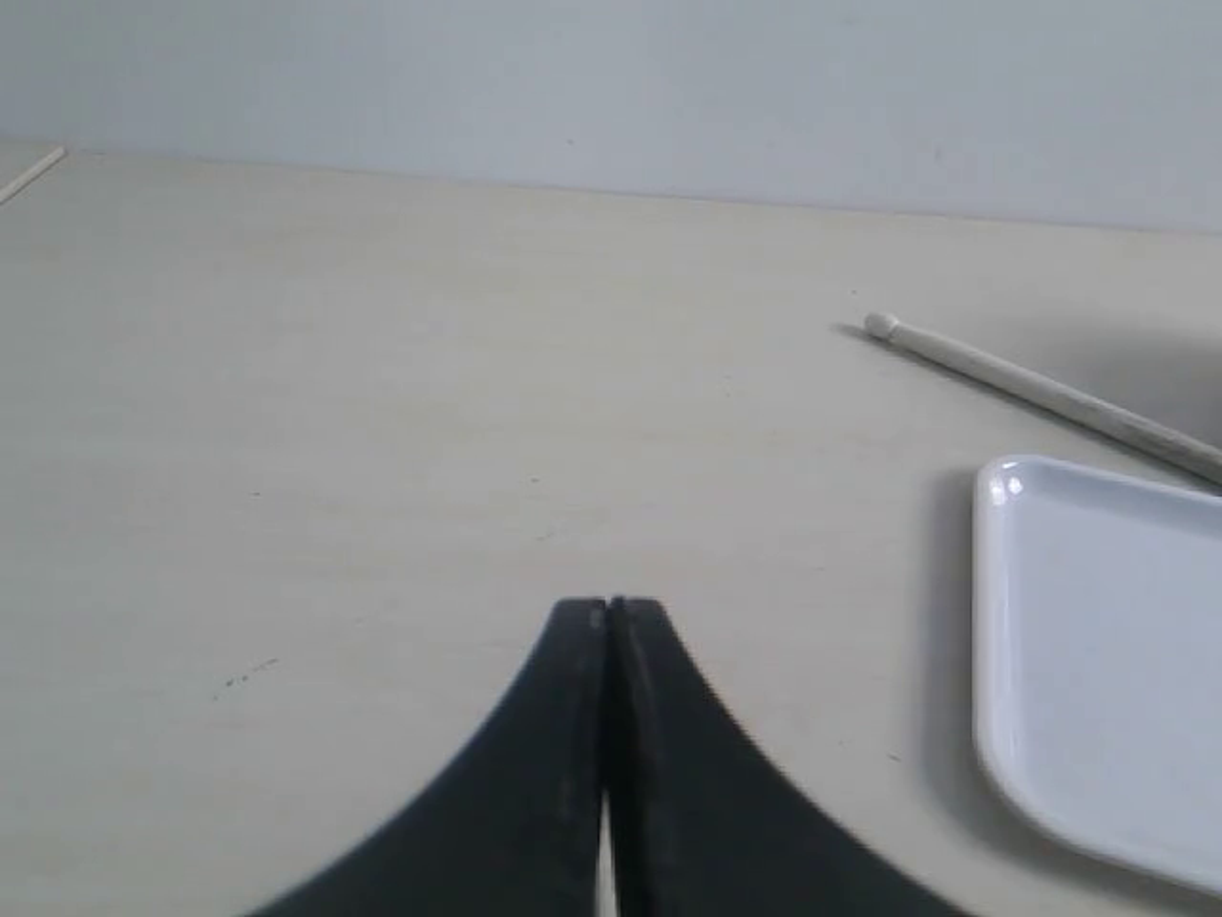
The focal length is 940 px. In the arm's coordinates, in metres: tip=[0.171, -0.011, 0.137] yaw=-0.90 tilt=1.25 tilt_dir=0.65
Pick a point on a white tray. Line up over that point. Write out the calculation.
White tray: at (1108, 660)
Going straight down, the gripper lands: below the picture
Offset right in the picture ≈ 0.187 m
Offset up in the picture ≈ 0.134 m
Picture right, in the arm's axes = (cos(yaw), sin(yaw)) = (cos(-0.90), sin(-0.90)) = (0.622, -0.783)
Picture up, in the arm's axes = (-sin(yaw), cos(yaw)) = (0.783, 0.622)
Move = offset right × picture right + offset up × picture up = 0.187 × (0.622, -0.783) + 0.134 × (0.783, 0.622) = (0.221, -0.063) m
Target = tip + move = (0.171, -0.011) + (0.221, -0.063) = (0.392, -0.074) m
Distance to move = √(0.221² + (-0.063)²) = 0.230 m
Already lined up (within 0.02 m)? 0.230 ≥ 0.02, so no
